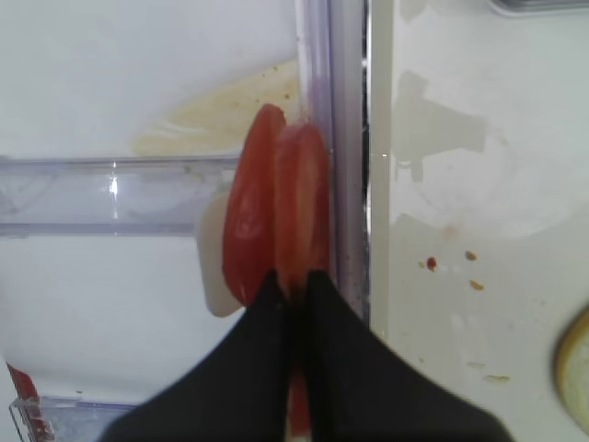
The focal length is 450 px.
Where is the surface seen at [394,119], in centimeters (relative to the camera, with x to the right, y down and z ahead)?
(3.6, -2.9, 16.5)

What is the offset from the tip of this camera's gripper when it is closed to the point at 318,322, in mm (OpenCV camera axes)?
(4, -4, -32)

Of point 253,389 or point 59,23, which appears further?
point 59,23

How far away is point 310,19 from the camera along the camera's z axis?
0.16 m

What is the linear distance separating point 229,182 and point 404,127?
0.237 feet

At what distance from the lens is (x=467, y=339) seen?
0.20 metres

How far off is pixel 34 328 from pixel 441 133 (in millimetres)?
215

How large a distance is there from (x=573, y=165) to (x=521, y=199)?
0.067 feet

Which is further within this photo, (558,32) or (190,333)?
(190,333)

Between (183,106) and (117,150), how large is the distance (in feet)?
0.12

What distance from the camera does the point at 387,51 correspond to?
15.7cm

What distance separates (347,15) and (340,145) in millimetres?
46

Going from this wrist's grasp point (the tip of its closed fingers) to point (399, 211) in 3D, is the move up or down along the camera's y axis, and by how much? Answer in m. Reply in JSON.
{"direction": "up", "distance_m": 0.023}

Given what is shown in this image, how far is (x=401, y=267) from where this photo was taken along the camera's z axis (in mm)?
187

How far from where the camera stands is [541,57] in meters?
0.15

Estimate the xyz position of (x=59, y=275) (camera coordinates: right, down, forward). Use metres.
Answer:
(-0.112, 0.036, 0.215)

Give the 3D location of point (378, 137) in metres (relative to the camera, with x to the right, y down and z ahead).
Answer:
(0.031, -0.023, 0.168)

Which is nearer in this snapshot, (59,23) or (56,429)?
(59,23)

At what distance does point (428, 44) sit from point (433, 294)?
3.92 inches

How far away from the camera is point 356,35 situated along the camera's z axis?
157 mm

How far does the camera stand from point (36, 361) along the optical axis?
0.24m

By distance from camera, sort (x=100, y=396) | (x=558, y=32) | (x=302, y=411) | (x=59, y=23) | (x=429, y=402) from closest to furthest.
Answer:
1. (x=429, y=402)
2. (x=302, y=411)
3. (x=558, y=32)
4. (x=59, y=23)
5. (x=100, y=396)

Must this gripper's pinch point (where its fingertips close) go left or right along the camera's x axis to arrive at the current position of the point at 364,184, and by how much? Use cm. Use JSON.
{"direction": "right", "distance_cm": 2.6}

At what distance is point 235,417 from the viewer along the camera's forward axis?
57mm

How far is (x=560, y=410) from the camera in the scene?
201 millimetres

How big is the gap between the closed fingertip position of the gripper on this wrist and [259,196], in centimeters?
3.1

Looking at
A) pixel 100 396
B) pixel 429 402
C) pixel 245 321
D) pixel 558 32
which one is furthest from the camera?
pixel 100 396
